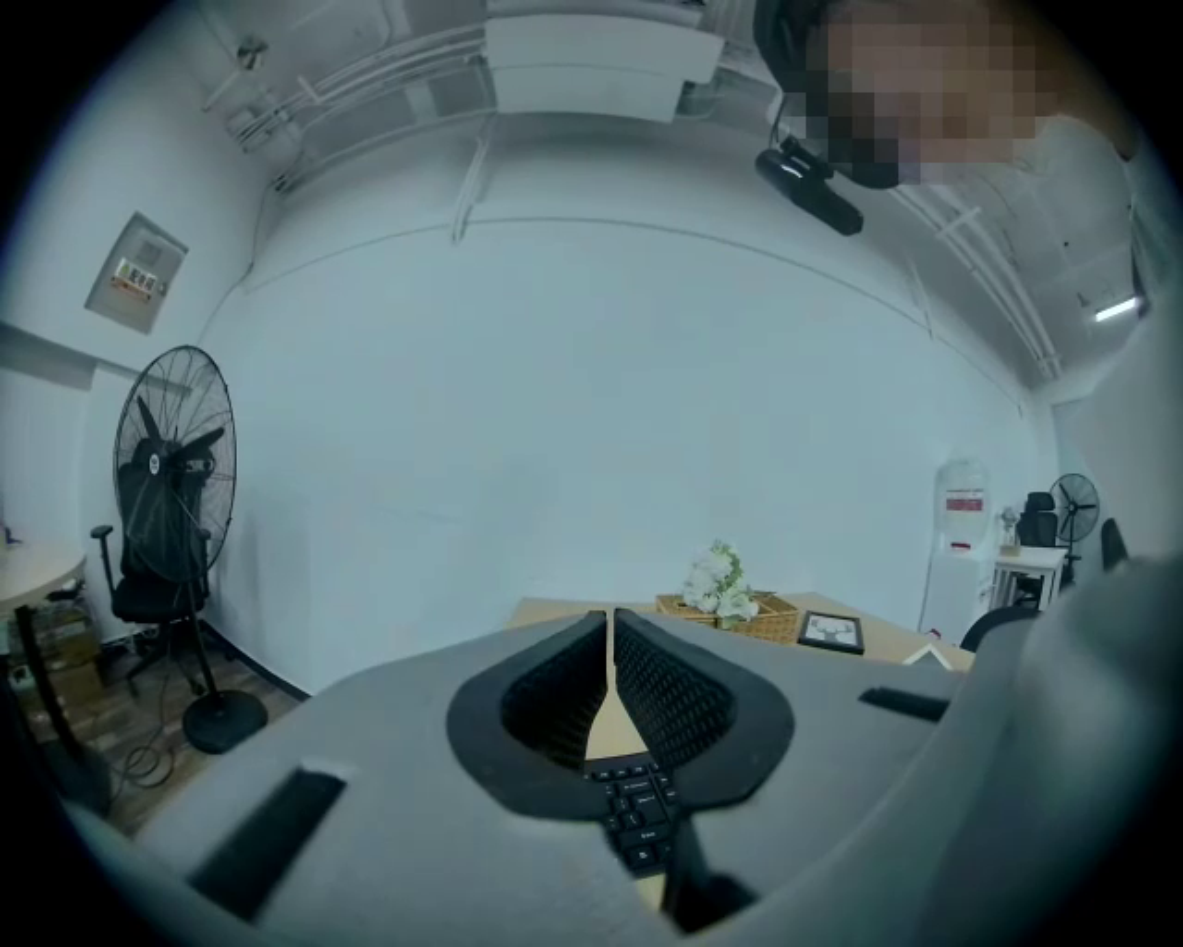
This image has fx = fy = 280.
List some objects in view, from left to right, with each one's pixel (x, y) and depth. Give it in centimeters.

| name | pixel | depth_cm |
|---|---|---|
| white flower bouquet | [716, 585] | 48.4 |
| wicker basket | [777, 622] | 47.6 |

